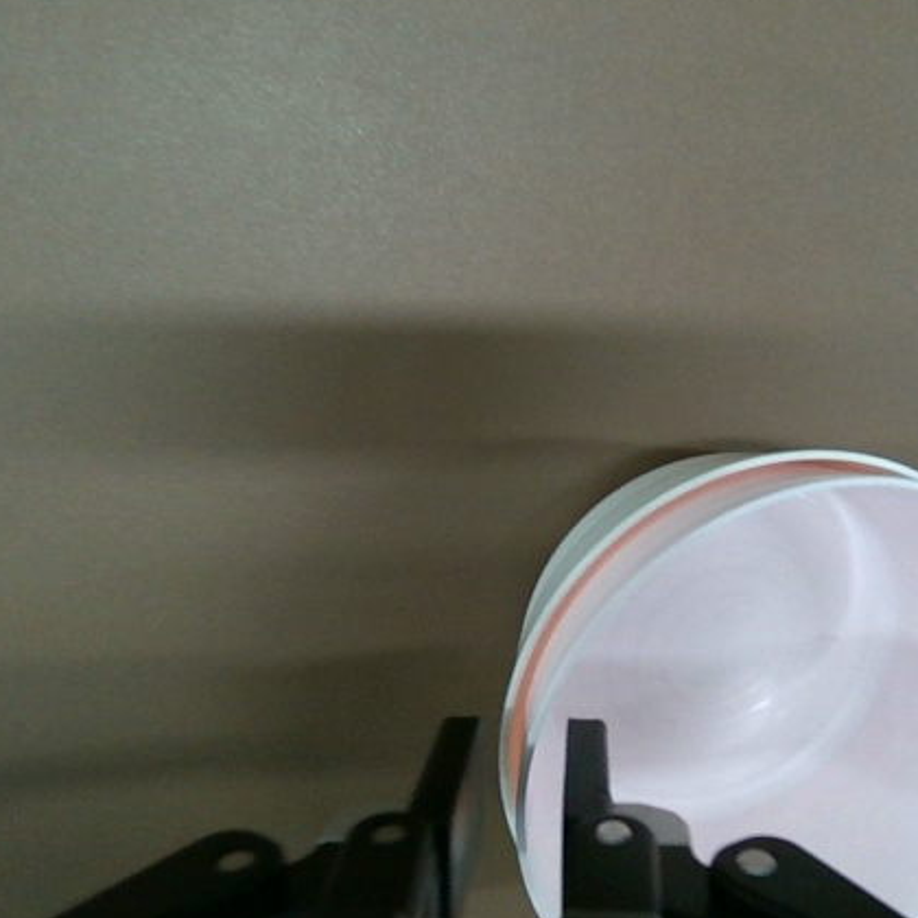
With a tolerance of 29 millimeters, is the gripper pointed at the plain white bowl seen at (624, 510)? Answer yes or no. no
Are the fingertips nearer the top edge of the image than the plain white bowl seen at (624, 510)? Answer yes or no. no
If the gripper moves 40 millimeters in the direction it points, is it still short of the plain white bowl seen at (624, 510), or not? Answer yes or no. no
